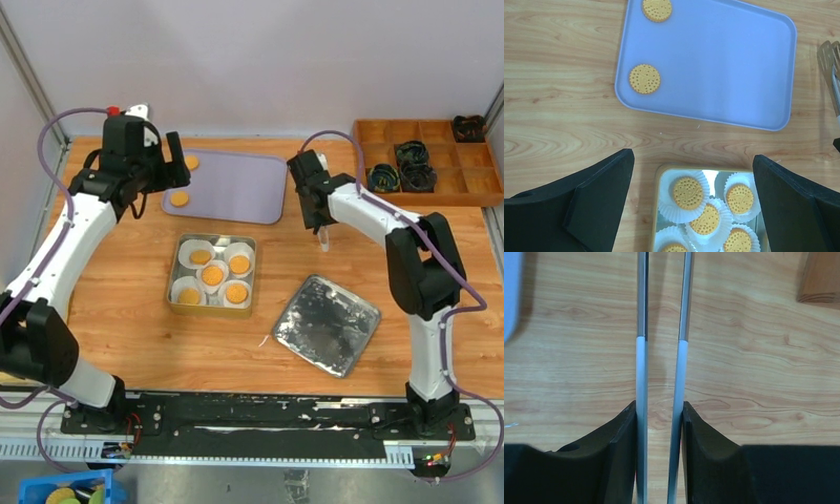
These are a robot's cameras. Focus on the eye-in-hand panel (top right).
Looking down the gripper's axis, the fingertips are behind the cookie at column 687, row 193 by 7 cm.
